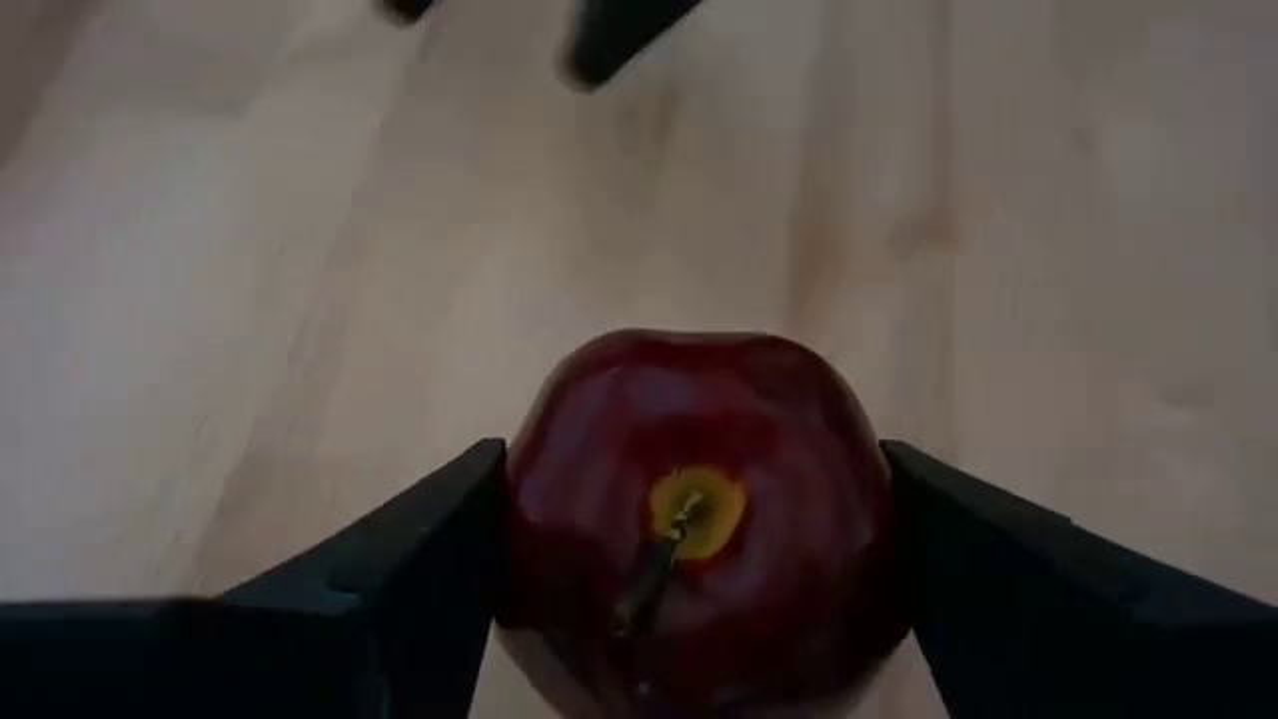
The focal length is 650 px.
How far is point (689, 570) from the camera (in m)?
0.078
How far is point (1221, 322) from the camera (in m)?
0.164
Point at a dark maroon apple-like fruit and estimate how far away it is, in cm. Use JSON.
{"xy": [703, 602], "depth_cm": 7.7}
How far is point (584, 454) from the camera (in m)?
0.085
